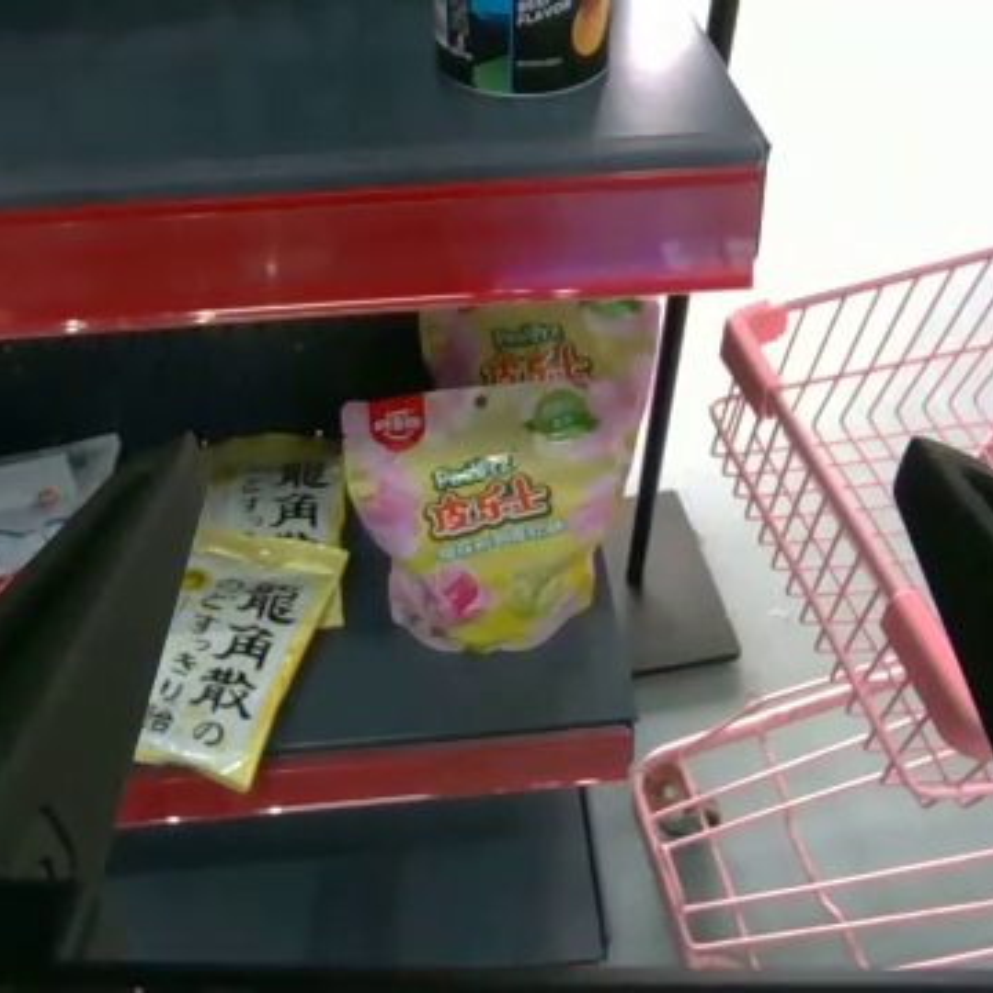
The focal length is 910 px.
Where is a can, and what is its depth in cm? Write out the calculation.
Position in the image: (519, 45)
Endpoints: (437, 48), (608, 48)
Apparent size = 608 − 437 = 171 px
Physical size ≈ 5.9 cm
Distance from the camera = focal length × physical size ÷ apparent size = 910 × 5.9 ÷ 171 = 31.4 cm
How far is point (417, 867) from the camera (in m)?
0.92
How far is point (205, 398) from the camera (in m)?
0.73
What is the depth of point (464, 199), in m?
0.29
